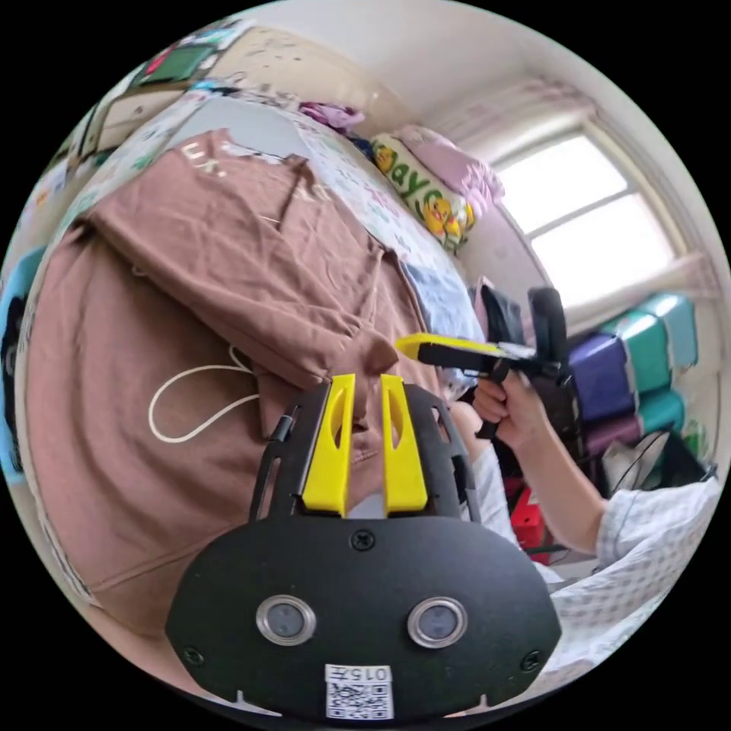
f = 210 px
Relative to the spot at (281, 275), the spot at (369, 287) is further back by 108 mm.
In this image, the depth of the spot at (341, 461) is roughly 74 mm.
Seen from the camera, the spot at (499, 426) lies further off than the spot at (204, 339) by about 67 mm.
